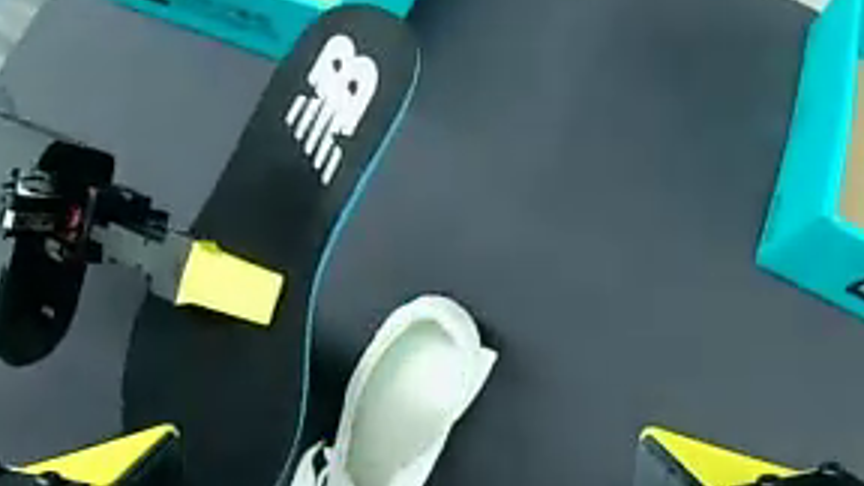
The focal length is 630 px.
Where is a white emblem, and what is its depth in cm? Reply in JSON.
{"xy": [343, 79], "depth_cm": 26.0}
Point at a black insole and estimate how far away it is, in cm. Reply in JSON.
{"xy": [208, 373], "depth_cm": 25.7}
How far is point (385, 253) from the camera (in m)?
0.568
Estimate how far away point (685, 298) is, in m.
0.527
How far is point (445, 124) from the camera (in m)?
0.601
